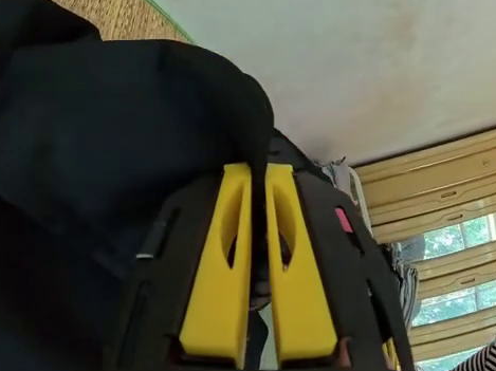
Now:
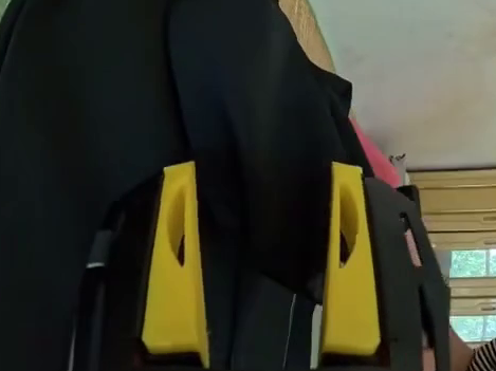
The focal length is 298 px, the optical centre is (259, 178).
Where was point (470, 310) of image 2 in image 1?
[449, 287]
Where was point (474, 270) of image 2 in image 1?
[450, 246]
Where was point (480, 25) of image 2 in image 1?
[388, 20]
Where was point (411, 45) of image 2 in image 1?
[318, 58]
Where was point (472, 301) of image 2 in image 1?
[451, 278]
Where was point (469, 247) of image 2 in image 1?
[436, 227]
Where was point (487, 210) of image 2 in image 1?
[442, 188]
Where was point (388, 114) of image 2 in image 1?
[316, 124]
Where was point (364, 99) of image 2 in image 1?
[289, 117]
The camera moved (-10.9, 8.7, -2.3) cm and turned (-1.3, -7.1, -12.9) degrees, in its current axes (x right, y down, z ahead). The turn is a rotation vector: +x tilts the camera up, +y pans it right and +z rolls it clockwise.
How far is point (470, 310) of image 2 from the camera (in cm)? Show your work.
In image 1: (449, 287)
Lens distortion: too large to triangulate
Depth by eye ~ 130.2 cm
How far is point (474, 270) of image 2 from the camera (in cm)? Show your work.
In image 1: (450, 246)
Lens distortion: too large to triangulate
Depth by eye ~ 134.1 cm
